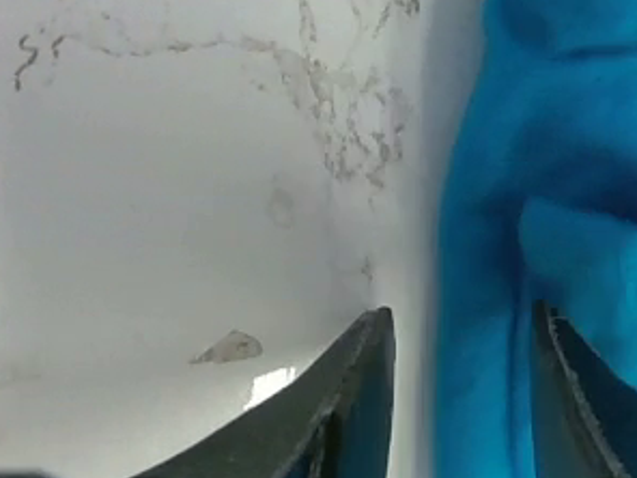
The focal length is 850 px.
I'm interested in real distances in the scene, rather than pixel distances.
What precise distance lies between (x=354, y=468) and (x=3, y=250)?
0.071 meters

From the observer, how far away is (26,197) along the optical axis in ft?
0.419

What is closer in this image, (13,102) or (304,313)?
(13,102)

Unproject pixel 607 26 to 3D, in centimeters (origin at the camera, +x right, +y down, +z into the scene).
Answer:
(5.2, -3.9, 14.7)

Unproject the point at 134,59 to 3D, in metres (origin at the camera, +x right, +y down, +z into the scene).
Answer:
(-0.026, -0.026, 0.126)

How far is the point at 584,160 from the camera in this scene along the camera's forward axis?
6.10 inches

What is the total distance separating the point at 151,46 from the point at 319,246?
0.138 ft

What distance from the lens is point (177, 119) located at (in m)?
0.130

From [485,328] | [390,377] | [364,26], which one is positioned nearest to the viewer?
[390,377]

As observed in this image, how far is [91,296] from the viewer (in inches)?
5.33

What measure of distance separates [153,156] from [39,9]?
2.5cm

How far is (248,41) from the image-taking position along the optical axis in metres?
0.130

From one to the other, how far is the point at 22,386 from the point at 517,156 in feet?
0.293

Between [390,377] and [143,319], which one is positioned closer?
[390,377]

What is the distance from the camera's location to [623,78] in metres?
0.151

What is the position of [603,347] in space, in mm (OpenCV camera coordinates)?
(57, 22, 164)

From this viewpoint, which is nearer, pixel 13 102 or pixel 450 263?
pixel 13 102

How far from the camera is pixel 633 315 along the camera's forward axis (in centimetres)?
16.4

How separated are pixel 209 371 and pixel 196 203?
0.097 feet

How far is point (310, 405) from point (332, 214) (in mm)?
50

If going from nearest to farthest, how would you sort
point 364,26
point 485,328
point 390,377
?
point 390,377
point 364,26
point 485,328

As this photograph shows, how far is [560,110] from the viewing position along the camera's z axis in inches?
5.90

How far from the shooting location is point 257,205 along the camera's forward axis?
139mm
